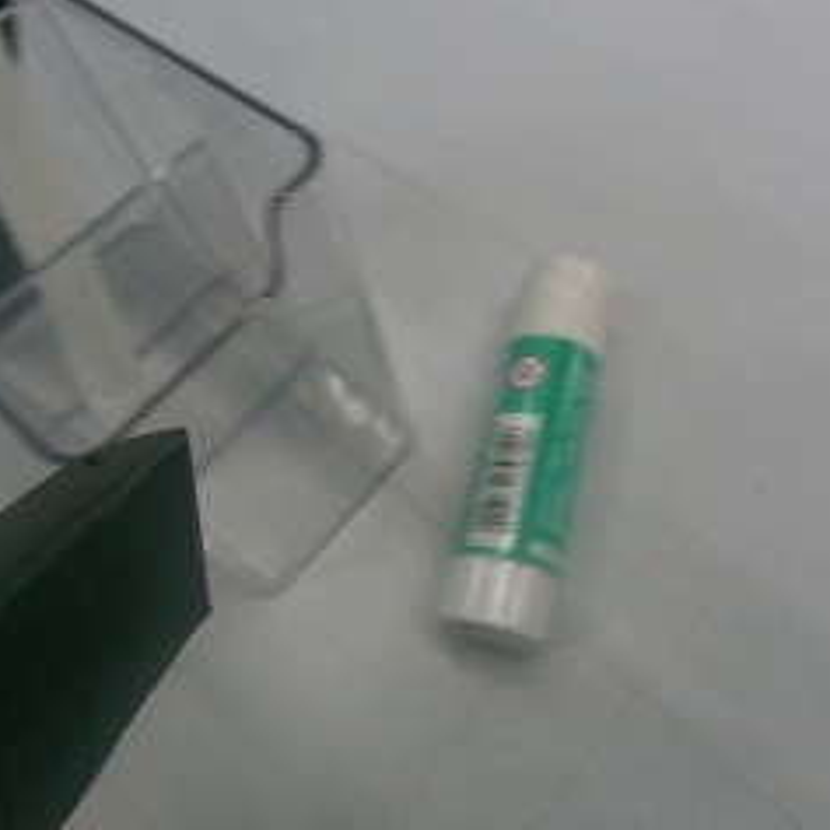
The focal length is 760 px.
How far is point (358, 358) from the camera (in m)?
0.21
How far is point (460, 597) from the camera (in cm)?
16.3
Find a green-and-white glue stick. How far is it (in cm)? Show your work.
Position in the image: (506, 569)
Edge pixels: (484, 440), (580, 460)
Apparent size = √((580 - 484)² + (460 - 440)²) = 98 px
Actual size ≈ 2.3 cm
Distance from the camera = focal length · actual size / apparent size = 760 · 2.3 / 98 = 17.8 cm
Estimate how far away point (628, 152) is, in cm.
24.9
